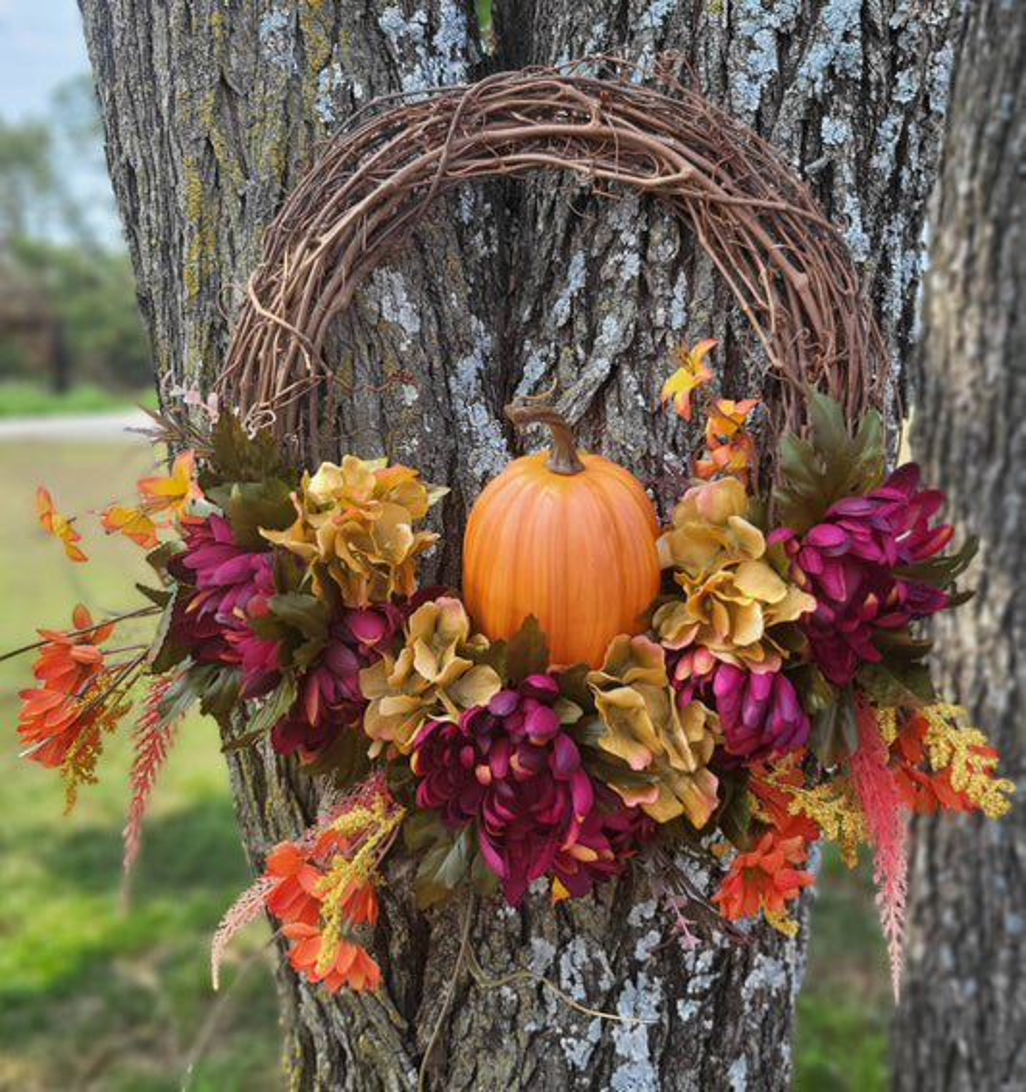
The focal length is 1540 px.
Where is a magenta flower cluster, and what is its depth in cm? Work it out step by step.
Location: (258, 659)
Edge pixels: (178, 553), (362, 715)
Size in the image = √((362 − 178)² + (715 − 553)²) = 245 px
Real size ≈ 14.0 cm
Distance from the camera = focal length × real size / size in the image = 1540 × 14.0 / 245 = 88.0 cm
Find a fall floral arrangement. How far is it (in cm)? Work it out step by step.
Location: (536, 665)
Edge pixels: (35, 665), (928, 673)
Size in the image = √((928 − 35)² + (673 − 665)²) = 893 px
Real size ≈ 50.9 cm
Distance from the camera = focal length × real size / size in the image = 1540 × 50.9 / 893 = 87.8 cm
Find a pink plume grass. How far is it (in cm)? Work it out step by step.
Location: (884, 834)
Edge pixels: (861, 703), (899, 996)
Size in the image = √((899 − 861)² + (996 − 703)²) = 295 px
Real size ≈ 17.3 cm
Distance from the camera = focal length × real size / size in the image = 1540 × 17.3 / 295 = 90.3 cm
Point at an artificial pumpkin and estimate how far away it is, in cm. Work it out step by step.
Location: (561, 546)
Edge pixels: (539, 403), (574, 661)
Size in the image = √((574 − 539)² + (661 − 403)²) = 260 px
Real size ≈ 14.9 cm
Distance from the camera = focal length × real size / size in the image = 1540 × 14.9 / 260 = 88.3 cm
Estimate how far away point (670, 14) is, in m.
0.953
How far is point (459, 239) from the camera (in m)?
0.989
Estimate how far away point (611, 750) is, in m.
0.850
